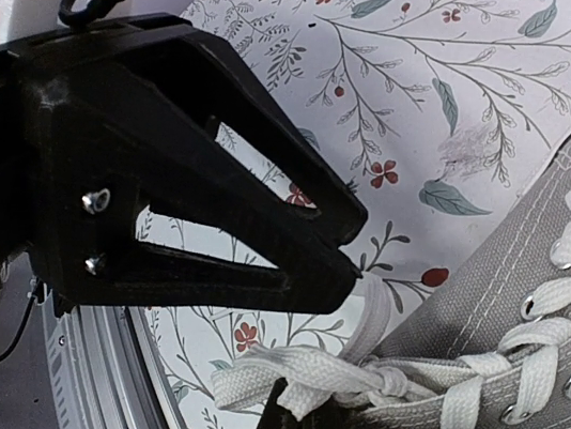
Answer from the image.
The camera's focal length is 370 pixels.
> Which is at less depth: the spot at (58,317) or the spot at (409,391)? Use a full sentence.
In this photo, of the spot at (58,317) and the spot at (409,391), the one closer to the camera is the spot at (409,391).
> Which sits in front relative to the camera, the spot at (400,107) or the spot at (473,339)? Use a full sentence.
Comparing the spot at (400,107) and the spot at (473,339), the smaller distance from the camera belongs to the spot at (473,339).
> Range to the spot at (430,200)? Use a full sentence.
From the lens, the spot at (430,200) is about 14 cm away.
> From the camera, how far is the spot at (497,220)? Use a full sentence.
The estimated depth of the spot at (497,220) from the camera is 12 cm.
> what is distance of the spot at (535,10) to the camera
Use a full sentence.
From where the picture was taken, the spot at (535,10) is about 14 cm away.
